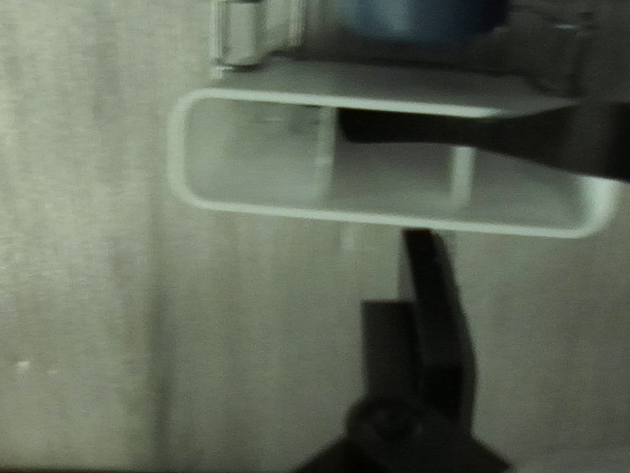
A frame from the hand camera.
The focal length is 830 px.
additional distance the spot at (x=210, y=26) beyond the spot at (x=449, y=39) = 7.4 centimetres
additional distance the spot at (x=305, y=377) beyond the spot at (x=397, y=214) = 15.1 centimetres
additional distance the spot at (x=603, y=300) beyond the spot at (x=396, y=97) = 13.1 centimetres
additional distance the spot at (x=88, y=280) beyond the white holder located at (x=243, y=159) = 11.4 centimetres
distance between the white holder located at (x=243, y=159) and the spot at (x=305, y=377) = 16.7 centimetres
